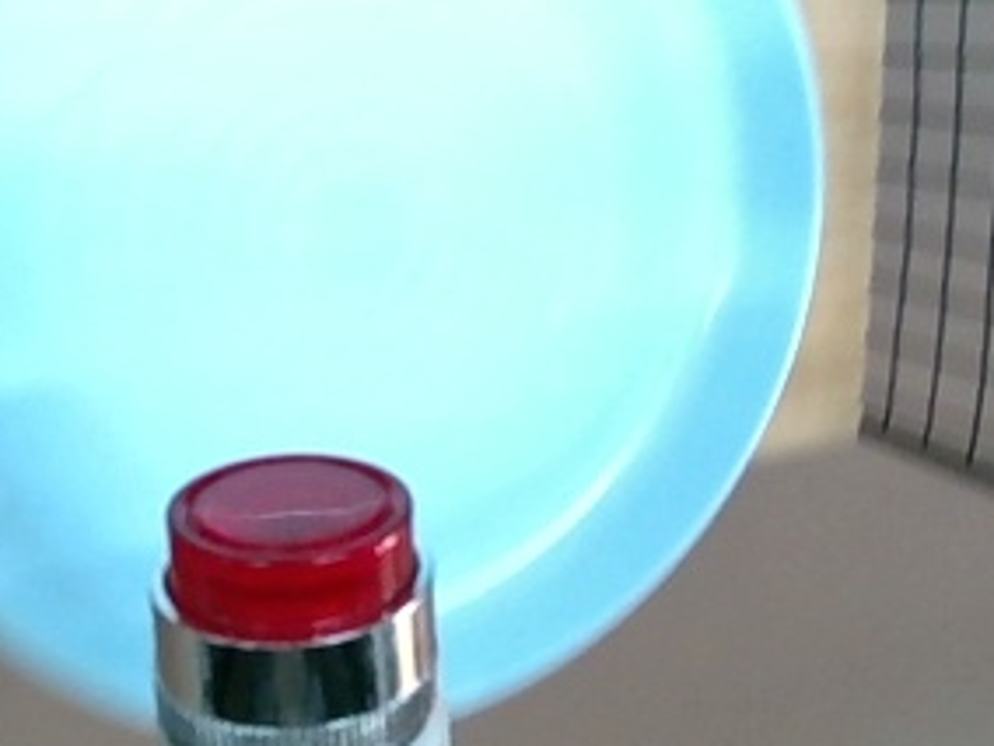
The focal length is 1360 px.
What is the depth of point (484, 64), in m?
0.261
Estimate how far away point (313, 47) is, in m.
0.247
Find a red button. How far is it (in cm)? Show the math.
Location: (292, 544)
Endpoints: (173, 549), (414, 549)
Apparent size = 414 - 173 = 241 px
Physical size ≈ 2.1 cm
Depth = focal length · physical size / apparent size = 1360 · 2.1 / 241 = 11.9 cm
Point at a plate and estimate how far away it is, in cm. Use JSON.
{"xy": [320, 78], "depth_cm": 24.9}
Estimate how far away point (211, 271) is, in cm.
24.9
